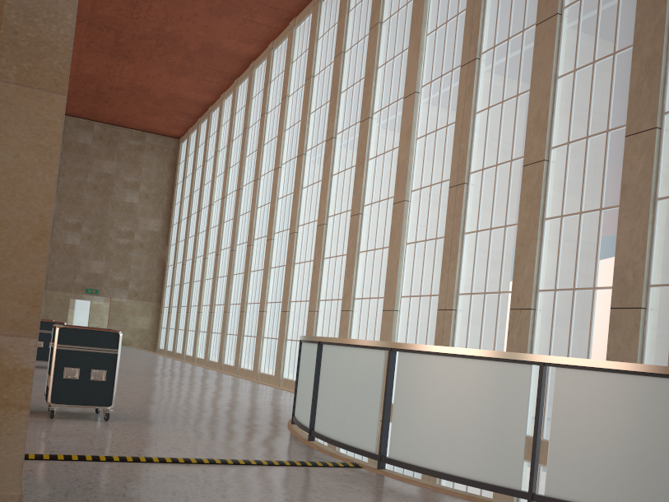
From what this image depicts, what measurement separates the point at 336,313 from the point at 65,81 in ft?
70.1

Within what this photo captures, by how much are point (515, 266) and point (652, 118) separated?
4.71 metres

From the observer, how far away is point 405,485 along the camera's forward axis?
28.8ft

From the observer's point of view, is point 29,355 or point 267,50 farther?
point 267,50

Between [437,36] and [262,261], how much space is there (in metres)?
16.5

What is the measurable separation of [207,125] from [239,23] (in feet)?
48.4

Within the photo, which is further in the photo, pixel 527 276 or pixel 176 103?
pixel 176 103

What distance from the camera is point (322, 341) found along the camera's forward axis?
12.0m

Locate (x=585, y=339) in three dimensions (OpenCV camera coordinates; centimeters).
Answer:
(529, 186, 1513)

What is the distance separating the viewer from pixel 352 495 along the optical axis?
26.0ft

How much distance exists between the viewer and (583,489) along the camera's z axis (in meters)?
7.62

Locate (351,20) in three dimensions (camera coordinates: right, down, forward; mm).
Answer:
(705, -9148, 30085)

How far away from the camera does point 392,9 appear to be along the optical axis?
2666 centimetres

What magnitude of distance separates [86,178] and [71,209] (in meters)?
2.71

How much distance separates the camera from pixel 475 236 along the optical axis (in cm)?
1956

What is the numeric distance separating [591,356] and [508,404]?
7380mm

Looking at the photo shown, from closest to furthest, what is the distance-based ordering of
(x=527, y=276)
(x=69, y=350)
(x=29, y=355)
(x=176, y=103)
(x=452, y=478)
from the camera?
(x=29, y=355), (x=452, y=478), (x=69, y=350), (x=527, y=276), (x=176, y=103)

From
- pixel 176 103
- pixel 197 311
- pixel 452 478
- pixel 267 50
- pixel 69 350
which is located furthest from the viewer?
pixel 176 103

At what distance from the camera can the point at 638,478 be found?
7344 mm

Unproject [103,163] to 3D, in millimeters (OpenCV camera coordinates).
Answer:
(-18270, -6854, 58914)

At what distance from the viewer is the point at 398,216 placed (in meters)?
23.5

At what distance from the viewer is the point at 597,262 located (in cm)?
1518

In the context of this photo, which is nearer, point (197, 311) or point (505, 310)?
point (505, 310)
